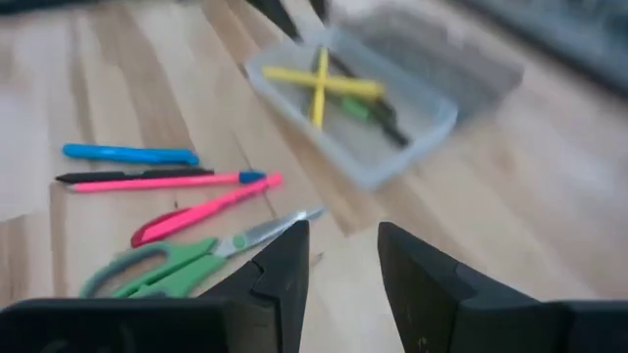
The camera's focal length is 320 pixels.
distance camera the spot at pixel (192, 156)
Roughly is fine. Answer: 0.31m
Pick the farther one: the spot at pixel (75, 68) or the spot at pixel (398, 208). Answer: the spot at pixel (75, 68)
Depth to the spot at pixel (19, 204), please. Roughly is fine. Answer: 0.28m
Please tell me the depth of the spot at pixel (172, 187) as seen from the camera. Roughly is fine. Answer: 0.30m
